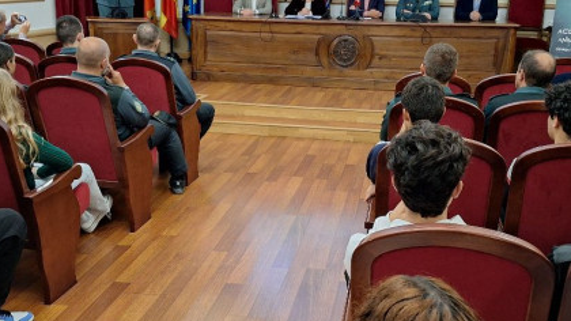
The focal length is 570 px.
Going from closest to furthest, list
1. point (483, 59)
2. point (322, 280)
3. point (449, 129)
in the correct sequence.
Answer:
point (449, 129) → point (322, 280) → point (483, 59)

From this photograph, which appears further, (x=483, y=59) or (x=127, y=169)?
(x=483, y=59)

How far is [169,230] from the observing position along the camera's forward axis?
10.5ft

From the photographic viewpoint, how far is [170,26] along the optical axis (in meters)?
7.80

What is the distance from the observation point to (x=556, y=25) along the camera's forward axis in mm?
6080

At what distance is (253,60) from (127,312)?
4.74 meters

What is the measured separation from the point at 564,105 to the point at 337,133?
9.96 ft

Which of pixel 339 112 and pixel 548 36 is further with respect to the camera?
pixel 548 36

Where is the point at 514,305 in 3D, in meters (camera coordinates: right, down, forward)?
(0.51, 0.32, 1.27)

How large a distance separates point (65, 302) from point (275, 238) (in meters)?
1.10

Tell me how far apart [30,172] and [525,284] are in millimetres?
1911

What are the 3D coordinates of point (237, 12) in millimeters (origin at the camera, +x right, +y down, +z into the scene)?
(-625, -1918, 7302)

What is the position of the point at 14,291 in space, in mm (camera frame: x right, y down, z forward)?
(-1180, 568, 2545)

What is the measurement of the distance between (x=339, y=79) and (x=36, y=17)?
3.64 meters

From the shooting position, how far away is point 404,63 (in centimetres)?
645

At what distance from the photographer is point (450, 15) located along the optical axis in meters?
7.73

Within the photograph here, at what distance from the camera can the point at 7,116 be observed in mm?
2272

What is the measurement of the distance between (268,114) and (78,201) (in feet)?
10.0

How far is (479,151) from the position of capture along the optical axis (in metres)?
1.88

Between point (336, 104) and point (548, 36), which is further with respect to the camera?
point (548, 36)

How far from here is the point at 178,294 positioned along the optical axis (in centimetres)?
255

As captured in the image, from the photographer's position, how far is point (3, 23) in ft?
15.1

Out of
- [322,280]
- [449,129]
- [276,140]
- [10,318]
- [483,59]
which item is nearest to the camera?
[449,129]
